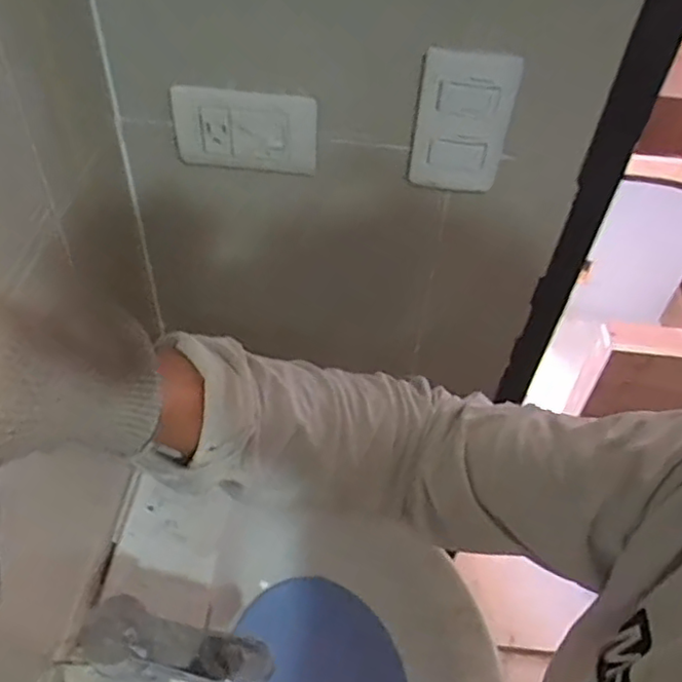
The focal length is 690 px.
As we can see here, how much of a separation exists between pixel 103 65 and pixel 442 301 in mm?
380

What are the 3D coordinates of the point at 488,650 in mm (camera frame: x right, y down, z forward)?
(133, 280, 620)

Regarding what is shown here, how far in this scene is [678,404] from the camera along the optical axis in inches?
47.12

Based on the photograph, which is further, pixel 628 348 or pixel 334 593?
pixel 628 348

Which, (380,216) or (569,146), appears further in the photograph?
(380,216)

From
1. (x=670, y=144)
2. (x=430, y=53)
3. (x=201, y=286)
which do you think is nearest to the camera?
(x=430, y=53)

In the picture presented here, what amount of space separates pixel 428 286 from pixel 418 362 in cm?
11.6

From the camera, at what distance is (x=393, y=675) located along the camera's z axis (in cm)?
72.9

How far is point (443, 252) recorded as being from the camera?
0.65m

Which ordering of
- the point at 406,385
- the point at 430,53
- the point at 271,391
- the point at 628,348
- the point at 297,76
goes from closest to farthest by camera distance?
the point at 271,391 → the point at 406,385 → the point at 430,53 → the point at 297,76 → the point at 628,348

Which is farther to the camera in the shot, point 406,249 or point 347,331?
point 347,331

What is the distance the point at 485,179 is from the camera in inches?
21.76

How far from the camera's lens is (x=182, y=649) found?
0.49 meters

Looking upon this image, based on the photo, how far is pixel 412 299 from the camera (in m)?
0.71

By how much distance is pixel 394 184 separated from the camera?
0.57 m

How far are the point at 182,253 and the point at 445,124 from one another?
293 mm

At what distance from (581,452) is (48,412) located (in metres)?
0.24

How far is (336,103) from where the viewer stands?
598 millimetres

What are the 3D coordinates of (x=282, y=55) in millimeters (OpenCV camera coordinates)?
(-50, -245, 591)

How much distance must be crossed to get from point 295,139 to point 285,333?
0.26m

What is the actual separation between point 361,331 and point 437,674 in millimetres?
355

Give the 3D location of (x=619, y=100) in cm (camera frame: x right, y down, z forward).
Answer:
(19.8, -17.1, 48.7)

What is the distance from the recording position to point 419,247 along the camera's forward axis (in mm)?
643
